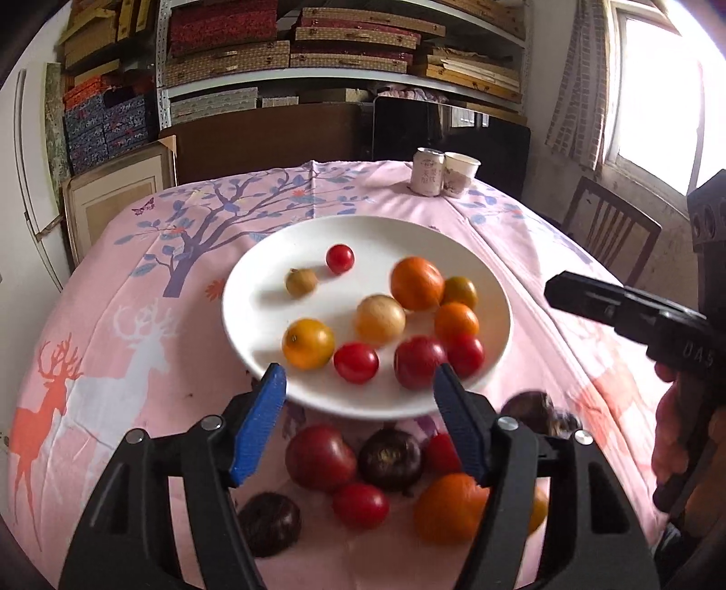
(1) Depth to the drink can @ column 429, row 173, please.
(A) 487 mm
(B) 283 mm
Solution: A
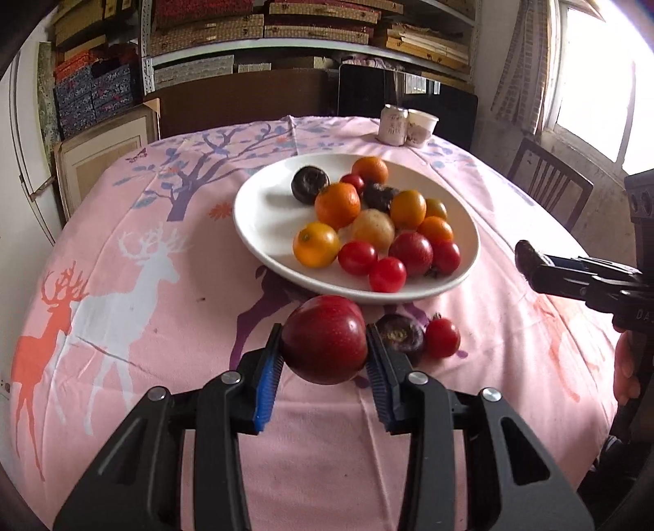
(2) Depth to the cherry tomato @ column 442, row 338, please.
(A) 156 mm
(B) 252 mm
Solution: A
